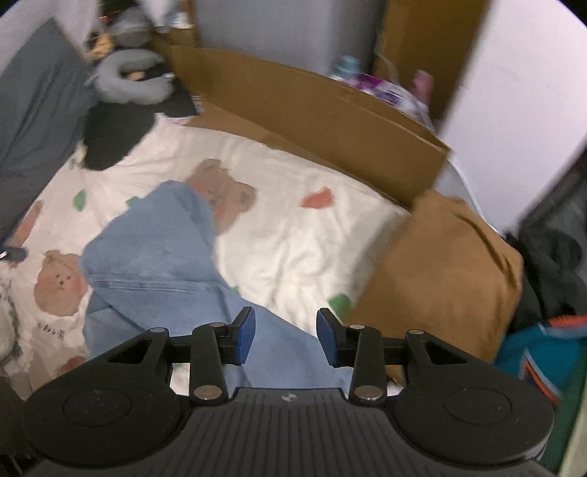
The distance from the camera to the flattened cardboard box at (312, 121) comes out to 60.6 centimeters.
Relative to the camera, the tan cushion at (451, 272) sits at a depth of 39.0 centimeters.
The 3D distance between the flattened cardboard box at (312, 121) and the tan cushion at (451, 272) comes to 44.9 centimeters.
The real-world distance between the cream bedsheet at (293, 239) and the surface at (374, 149) is approximately 25.5 centimeters.
The photo places the surface at (126, 157) at a depth of 64.9 centimeters.
The camera is separated from the cream bedsheet at (293, 239) by 54.9 centimeters.
Comparing the surface at (457, 147) with the surface at (471, 89), the nearer to the camera is the surface at (471, 89).
